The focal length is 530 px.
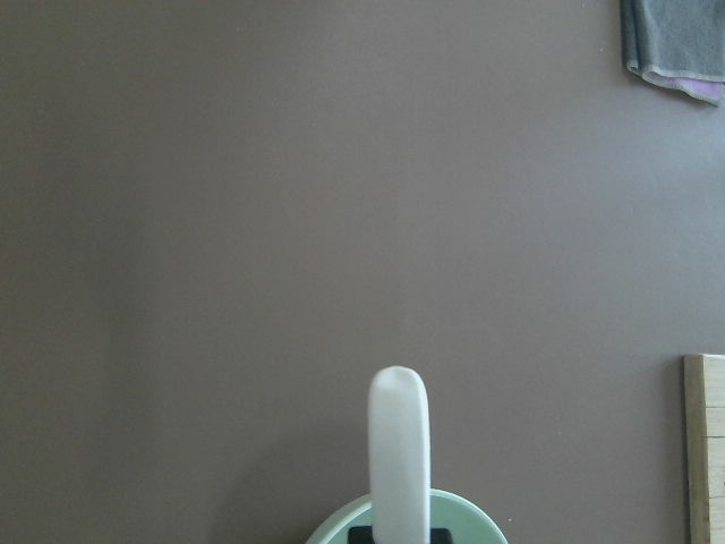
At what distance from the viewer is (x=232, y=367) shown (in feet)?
0.983

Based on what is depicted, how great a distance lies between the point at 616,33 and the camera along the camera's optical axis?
0.445 metres

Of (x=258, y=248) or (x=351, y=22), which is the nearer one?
(x=258, y=248)

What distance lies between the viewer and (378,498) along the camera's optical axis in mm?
145

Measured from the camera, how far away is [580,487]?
1.225 feet

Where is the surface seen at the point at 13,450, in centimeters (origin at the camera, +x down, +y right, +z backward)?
(8.6, -17.2, -25.8)

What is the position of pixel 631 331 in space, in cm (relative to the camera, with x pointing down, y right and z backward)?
(4.4, 20.8, -40.8)

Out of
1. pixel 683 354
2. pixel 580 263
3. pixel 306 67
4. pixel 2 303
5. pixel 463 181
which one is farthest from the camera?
pixel 683 354

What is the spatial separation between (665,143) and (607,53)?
9.1cm

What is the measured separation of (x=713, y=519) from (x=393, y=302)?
11.84 inches

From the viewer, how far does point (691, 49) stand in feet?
1.521

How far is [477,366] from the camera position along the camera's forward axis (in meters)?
0.356

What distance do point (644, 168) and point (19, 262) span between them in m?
0.449

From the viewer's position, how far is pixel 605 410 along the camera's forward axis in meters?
0.390

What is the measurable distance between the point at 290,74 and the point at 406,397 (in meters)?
0.257

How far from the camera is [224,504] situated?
28.9 centimetres

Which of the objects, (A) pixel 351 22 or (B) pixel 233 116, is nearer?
(B) pixel 233 116

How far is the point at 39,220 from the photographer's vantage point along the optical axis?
275mm

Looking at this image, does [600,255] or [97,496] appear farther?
[600,255]

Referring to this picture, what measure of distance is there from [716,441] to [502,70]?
0.329 m

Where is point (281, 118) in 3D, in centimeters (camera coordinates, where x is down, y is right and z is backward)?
(-9.8, -5.1, -32.9)

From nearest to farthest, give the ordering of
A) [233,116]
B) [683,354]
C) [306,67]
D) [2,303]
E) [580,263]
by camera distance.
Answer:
[2,303] → [233,116] → [306,67] → [580,263] → [683,354]

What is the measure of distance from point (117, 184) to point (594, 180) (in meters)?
0.341
